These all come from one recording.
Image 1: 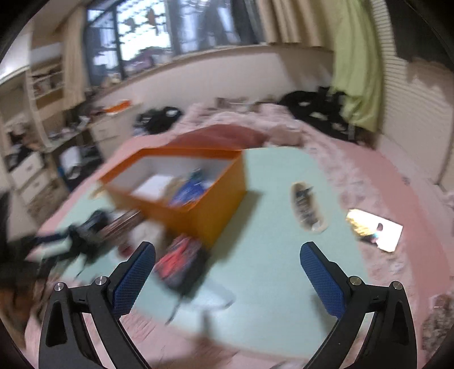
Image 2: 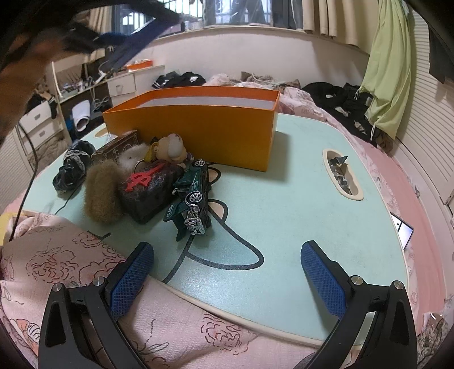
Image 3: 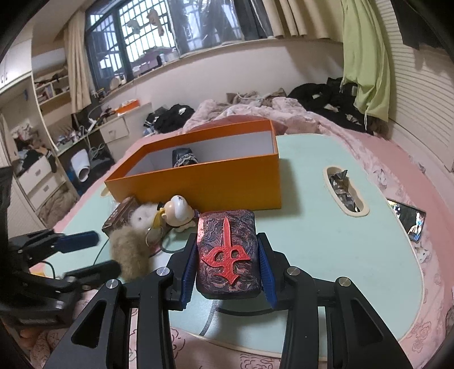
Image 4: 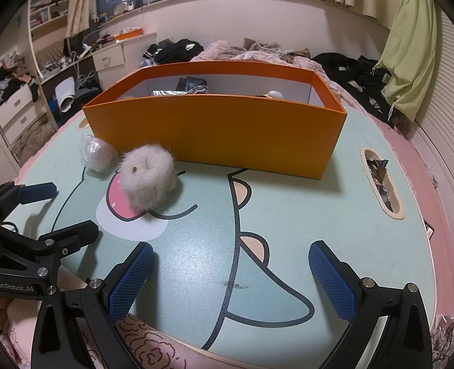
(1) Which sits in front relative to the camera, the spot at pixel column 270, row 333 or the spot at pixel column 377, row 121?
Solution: spot at pixel column 270, row 333
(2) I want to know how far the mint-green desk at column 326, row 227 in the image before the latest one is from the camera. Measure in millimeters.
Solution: 153
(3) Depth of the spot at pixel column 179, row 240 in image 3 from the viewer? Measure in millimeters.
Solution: 185
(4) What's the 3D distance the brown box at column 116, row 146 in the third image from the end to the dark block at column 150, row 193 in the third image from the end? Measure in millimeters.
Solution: 101
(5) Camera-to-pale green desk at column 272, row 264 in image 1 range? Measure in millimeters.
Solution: 173
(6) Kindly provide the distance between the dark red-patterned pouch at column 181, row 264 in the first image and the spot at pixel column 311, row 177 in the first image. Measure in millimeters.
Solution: 248
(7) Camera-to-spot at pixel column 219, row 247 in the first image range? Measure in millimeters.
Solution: 203
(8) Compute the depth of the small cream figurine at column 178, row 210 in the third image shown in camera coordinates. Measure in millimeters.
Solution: 173
